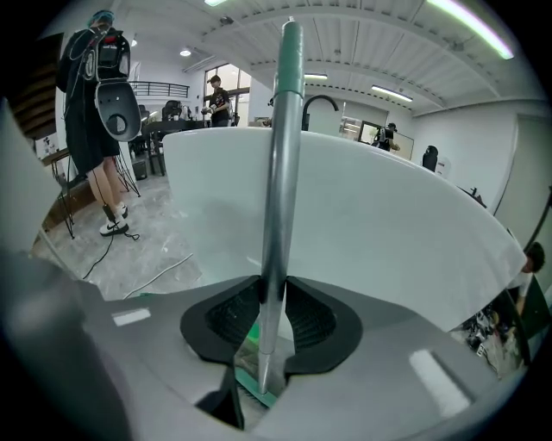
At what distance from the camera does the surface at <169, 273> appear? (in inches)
19.5 in
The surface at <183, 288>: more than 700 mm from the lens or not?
no
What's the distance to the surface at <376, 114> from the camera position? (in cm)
316.2 cm
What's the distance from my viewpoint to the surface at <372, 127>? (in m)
3.449 m
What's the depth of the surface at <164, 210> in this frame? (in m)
0.898 m
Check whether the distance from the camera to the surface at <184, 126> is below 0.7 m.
no
